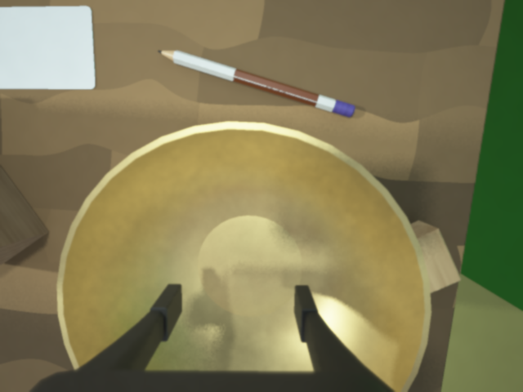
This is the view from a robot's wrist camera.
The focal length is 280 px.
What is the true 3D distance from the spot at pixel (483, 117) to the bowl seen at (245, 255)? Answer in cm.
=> Between the spot at pixel (483, 117) and the bowl seen at (245, 255), the distance is 18.6 centimeters.
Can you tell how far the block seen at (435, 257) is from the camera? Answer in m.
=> Looking through the camera, the block seen at (435, 257) is about 0.174 meters away.
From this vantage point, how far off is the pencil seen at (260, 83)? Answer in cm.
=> The camera sees the pencil seen at (260, 83) at a depth of 18.5 centimeters.
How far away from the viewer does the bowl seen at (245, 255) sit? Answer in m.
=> The bowl seen at (245, 255) sits 0.203 meters from the camera.
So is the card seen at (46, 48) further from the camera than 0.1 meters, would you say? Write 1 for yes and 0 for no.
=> 1
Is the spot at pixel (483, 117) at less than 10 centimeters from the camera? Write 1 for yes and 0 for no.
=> 0
